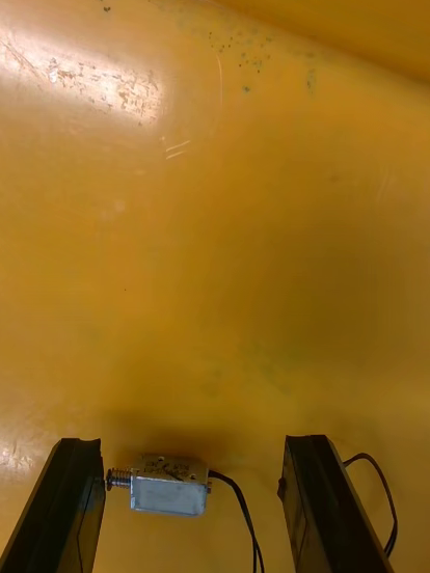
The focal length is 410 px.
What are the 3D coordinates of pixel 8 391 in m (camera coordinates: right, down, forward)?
(-0.060, 0.030, 0.117)

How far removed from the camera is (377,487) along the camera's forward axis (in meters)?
0.130

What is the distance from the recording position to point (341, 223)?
0.354 ft

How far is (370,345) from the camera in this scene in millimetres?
117

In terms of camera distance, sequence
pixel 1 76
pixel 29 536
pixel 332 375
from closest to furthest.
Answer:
pixel 29 536
pixel 1 76
pixel 332 375

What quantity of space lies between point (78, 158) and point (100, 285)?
0.111 feet

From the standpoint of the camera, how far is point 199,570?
0.447 feet

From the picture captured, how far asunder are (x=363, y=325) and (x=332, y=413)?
0.091 ft

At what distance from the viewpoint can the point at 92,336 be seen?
4.47 inches

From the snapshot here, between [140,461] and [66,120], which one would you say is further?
[140,461]

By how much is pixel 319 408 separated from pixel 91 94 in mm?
106

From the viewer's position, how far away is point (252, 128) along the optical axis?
0.101 metres

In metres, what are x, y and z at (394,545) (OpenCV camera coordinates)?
(0.056, 0.081, 0.135)

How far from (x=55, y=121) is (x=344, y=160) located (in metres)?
0.074

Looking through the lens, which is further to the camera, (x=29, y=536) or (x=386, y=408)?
(x=386, y=408)

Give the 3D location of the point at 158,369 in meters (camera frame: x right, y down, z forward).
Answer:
(-0.016, 0.023, 0.117)

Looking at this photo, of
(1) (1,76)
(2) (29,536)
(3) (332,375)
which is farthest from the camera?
(3) (332,375)

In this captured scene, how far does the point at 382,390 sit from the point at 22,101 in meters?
0.125

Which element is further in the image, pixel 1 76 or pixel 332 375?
pixel 332 375

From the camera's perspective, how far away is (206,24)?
0.094m

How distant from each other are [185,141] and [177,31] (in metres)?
0.026

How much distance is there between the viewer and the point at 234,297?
11.2 cm

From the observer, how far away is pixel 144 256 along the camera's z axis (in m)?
0.108
